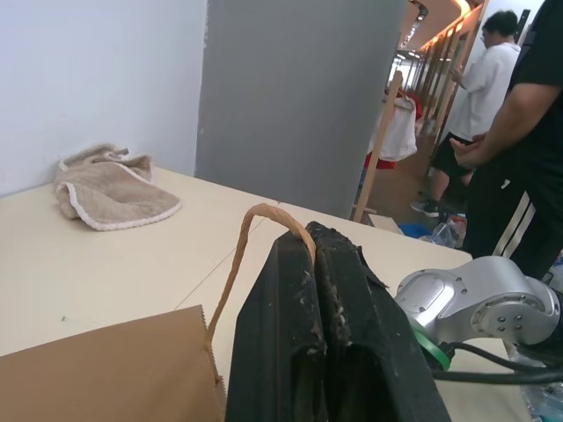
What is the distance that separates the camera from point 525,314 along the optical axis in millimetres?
265

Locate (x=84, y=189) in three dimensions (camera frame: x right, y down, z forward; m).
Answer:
(-0.315, -0.037, 0.546)

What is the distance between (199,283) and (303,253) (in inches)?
15.72

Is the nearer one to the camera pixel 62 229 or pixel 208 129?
pixel 62 229

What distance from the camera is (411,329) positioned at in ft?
0.20

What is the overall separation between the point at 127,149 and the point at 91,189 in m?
0.18

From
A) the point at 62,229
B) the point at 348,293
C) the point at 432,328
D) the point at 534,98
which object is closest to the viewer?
the point at 348,293

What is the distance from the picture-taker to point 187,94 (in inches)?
36.15

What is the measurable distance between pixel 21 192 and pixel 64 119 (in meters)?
0.15

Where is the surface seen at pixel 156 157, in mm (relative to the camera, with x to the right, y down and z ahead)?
(-323, -140, 880)

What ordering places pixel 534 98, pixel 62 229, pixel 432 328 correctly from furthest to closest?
pixel 534 98
pixel 62 229
pixel 432 328

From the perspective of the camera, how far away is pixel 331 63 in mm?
884

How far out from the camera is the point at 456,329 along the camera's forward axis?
272mm

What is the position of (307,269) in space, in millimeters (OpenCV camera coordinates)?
(5, 11, 69)

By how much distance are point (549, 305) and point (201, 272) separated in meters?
0.38

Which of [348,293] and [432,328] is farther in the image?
[432,328]

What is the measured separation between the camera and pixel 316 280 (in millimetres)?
72

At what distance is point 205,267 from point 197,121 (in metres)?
0.63

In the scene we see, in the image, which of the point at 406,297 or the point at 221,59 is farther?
the point at 221,59

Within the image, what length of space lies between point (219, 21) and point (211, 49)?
2.82 inches

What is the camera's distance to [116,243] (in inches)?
19.68

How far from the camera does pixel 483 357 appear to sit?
0.38 meters

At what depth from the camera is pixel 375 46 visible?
2.844ft
